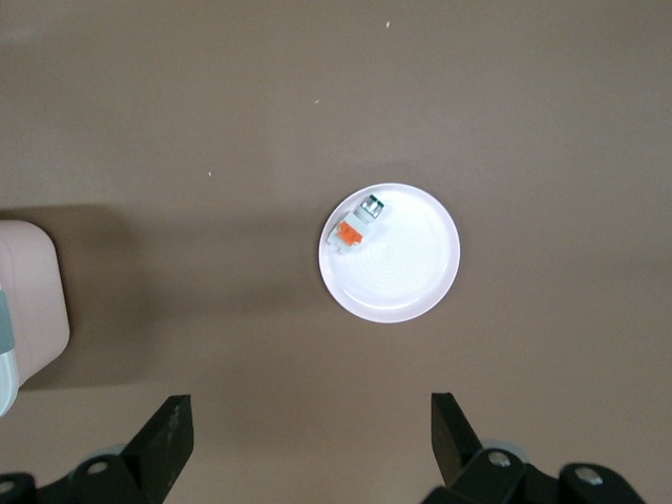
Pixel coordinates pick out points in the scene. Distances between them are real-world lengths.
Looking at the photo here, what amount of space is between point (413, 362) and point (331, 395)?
12.6 cm

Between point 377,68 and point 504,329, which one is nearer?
point 377,68

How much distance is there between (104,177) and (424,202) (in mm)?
424

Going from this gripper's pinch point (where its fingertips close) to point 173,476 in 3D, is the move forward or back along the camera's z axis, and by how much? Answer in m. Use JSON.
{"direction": "back", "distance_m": 0.034}

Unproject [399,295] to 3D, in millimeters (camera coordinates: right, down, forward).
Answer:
(83, 57, 556)

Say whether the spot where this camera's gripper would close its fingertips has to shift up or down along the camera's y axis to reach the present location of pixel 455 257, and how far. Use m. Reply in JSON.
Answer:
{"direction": "up", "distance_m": 0.054}

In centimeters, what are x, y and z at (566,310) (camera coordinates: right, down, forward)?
(31.7, 7.9, 56.1)

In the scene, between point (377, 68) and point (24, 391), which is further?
point (24, 391)

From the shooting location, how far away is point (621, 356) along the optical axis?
0.571 metres

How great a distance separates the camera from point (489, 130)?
0.524 meters

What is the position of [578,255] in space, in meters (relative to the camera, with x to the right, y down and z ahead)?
(0.326, 0.003, 0.549)

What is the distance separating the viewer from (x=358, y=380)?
0.578 m

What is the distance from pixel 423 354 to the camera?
572 mm

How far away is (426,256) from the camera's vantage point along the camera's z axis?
548mm

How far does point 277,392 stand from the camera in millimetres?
581

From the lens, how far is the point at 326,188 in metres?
0.537

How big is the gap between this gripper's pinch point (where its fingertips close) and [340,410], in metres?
0.453

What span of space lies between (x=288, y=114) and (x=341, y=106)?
7.0cm

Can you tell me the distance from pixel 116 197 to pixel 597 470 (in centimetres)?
58.4

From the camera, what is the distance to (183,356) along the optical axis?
0.573 meters

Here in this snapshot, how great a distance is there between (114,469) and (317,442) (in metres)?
0.539

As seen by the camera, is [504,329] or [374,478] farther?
[374,478]

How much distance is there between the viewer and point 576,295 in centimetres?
55.8

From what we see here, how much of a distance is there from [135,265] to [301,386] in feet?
0.938

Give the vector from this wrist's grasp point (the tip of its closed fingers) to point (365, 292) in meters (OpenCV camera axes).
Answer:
(0.048, -0.007, 0.393)
